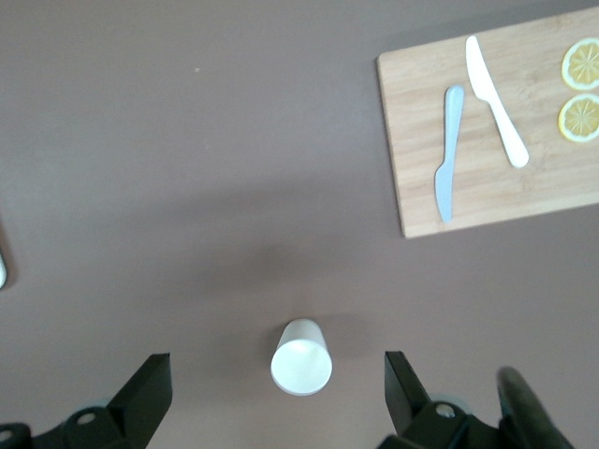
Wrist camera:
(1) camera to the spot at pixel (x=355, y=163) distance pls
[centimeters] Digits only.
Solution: 48.0
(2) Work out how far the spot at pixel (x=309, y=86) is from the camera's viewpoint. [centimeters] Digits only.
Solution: 46.1
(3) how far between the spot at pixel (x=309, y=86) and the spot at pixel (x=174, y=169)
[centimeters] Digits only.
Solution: 20.9
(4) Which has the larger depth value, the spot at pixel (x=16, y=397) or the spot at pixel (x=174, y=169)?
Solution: spot at pixel (x=16, y=397)
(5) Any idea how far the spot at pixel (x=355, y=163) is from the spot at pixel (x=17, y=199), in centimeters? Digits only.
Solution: 46.9
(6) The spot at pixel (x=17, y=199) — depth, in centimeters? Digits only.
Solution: 49.9
